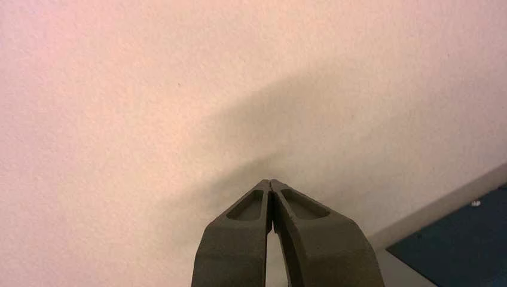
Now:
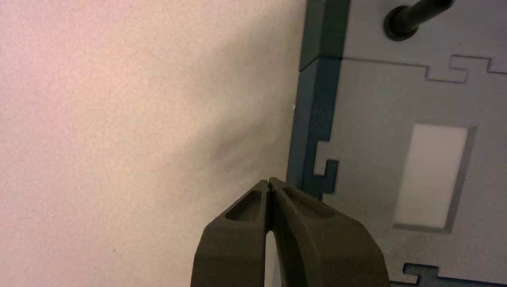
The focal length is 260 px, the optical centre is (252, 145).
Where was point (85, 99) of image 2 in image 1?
[176, 185]
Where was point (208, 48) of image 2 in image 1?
[293, 165]
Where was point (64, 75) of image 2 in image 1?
[166, 162]
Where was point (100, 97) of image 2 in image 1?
[190, 186]
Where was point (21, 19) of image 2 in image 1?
[147, 113]
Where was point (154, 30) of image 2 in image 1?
[252, 142]
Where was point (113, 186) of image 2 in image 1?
[176, 270]
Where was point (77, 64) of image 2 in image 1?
[179, 155]
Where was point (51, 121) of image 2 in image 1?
[140, 198]
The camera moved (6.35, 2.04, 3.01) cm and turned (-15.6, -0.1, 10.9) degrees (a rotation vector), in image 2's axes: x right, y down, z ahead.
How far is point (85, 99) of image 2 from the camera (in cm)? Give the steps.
Same point in image 1: (176, 185)
Lens distortion: small
Without the rotation = (176, 185) rotated by (15.6, 0.1, -10.9) degrees = (180, 128)
Disparity in x = 180 - 85 = 95 px
Pixels from centre = 180 - 252 = -72 px
Depth = (focal length · move right - pixels from centre · move ahead) / disparity = (260 · 6.35 - (-72) · 3.01) / 95 = (1651 - (-216.72)) / 95 = 1867.72 / 95 = 19.7 cm
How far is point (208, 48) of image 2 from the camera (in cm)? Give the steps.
Same point in image 1: (293, 165)
Lens distortion: small
Without the rotation = (293, 165) rotated by (15.6, 0.1, -10.9) degrees = (291, 86)
Disparity in x = 291 - 208 = 83 px
Pixels from centre = 291 - 252 = 39 px
Depth = (focal length · move right - pixels from centre · move ahead) / disparity = (260 · 6.35 - 39 · 3.01) / 83 = (1651 - 117.39) / 83 = 1533.61 / 83 = 18.5 cm
